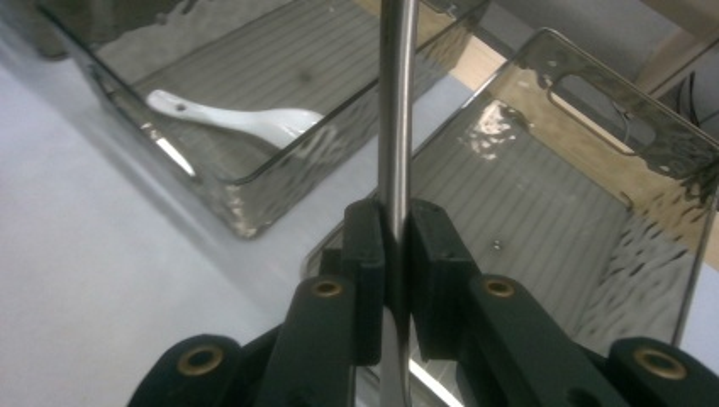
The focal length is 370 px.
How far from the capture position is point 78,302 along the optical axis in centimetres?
19.8

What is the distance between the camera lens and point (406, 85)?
0.082 meters

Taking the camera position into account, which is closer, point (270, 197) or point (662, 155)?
point (270, 197)

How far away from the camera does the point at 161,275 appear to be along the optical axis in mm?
212

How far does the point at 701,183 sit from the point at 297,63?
0.306 meters

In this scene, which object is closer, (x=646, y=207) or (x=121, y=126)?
(x=121, y=126)

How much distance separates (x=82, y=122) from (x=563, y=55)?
0.344 meters

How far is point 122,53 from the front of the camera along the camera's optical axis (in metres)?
0.242

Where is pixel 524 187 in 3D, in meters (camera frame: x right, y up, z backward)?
(0.133, 0.013, -0.295)

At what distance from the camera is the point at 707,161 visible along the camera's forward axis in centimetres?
25.7

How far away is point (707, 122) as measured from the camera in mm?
1427

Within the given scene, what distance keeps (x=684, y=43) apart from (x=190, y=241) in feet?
5.254

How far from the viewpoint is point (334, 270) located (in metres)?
0.081

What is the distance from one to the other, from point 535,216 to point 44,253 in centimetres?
32.3

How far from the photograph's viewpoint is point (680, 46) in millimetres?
1203

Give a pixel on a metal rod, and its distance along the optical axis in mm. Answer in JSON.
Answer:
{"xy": [395, 109], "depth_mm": 83}

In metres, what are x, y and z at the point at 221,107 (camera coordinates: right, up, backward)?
(-0.101, 0.070, -0.269)

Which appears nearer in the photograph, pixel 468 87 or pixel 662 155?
pixel 662 155
